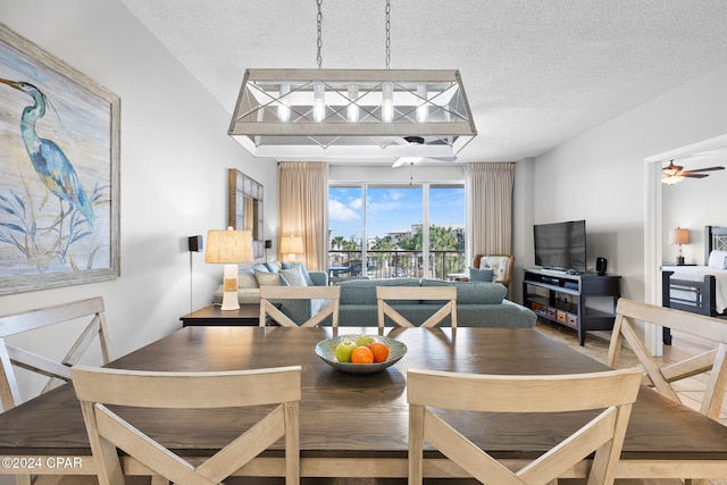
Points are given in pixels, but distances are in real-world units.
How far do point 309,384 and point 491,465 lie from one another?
62 centimetres

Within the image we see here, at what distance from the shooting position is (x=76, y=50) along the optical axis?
69.8 inches

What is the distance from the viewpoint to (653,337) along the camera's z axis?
3.66 m

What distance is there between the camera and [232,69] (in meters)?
2.93

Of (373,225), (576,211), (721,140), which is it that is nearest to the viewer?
(721,140)

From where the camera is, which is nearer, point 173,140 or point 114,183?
point 114,183

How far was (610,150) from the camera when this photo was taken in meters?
4.18

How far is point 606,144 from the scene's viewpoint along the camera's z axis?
4254 mm

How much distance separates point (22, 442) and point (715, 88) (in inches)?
180

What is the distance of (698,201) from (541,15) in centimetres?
629

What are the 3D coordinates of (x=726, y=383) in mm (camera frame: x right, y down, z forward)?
(1102, 428, 1073)

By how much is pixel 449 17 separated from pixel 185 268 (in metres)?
2.67

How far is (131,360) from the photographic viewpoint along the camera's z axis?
4.31 ft

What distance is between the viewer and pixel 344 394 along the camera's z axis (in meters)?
1.04

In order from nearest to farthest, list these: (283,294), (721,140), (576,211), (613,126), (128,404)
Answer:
(128,404) → (283,294) → (721,140) → (613,126) → (576,211)

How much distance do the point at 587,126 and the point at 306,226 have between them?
4380mm

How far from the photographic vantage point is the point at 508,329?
1791 mm

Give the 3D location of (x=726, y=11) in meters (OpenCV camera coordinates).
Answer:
(2.25, -1.43, 2.19)

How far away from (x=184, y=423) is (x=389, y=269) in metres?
6.09

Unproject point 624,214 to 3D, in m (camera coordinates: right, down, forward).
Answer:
(2.94, -0.32, 3.99)

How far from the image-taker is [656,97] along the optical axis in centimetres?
349

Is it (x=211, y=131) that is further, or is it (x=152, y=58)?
(x=211, y=131)

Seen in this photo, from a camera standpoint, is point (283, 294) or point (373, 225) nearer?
point (283, 294)
